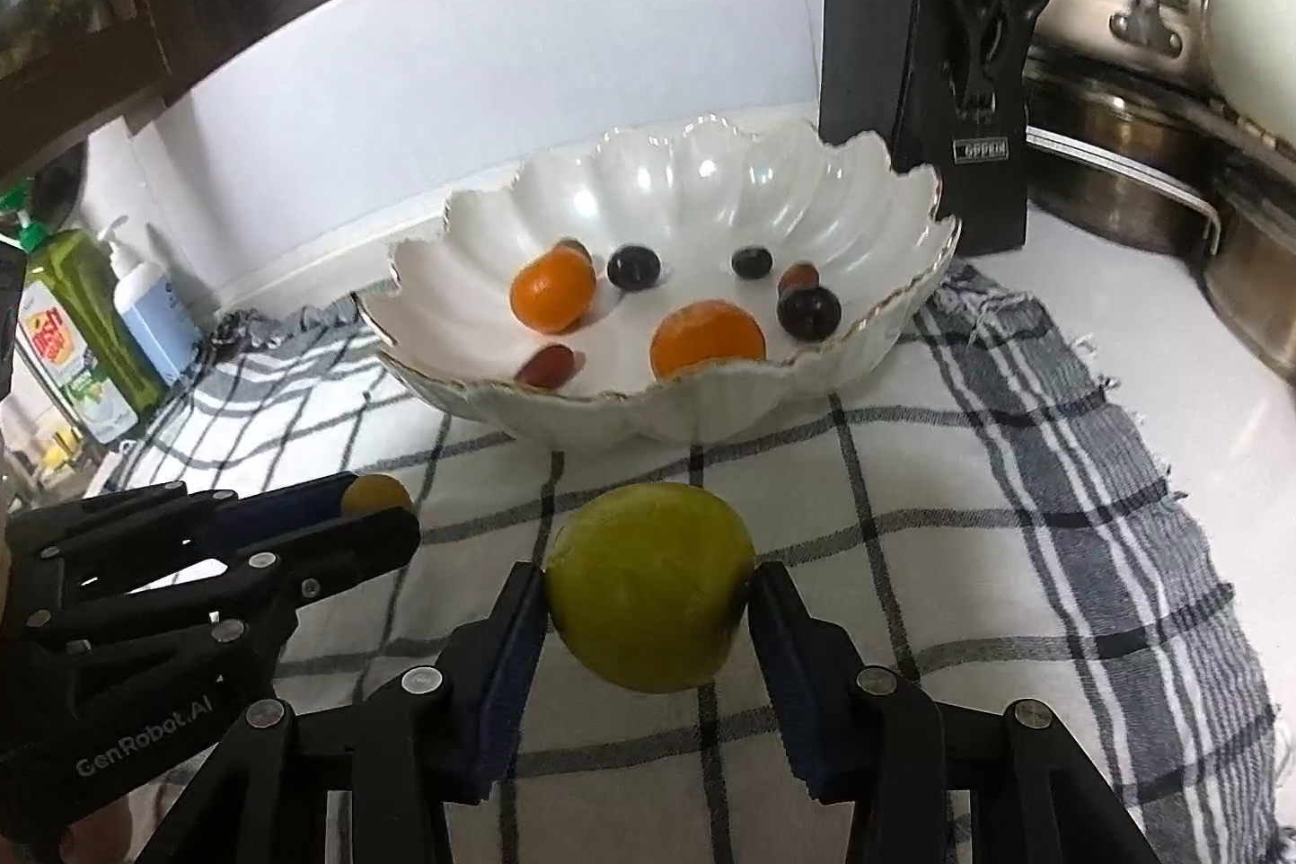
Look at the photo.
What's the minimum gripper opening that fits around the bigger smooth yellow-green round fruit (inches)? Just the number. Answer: 1.7
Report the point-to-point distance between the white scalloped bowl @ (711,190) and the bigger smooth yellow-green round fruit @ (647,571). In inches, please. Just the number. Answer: 11.7
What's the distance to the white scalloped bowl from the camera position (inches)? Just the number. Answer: 13.3
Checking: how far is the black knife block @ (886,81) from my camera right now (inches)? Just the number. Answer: 9.5
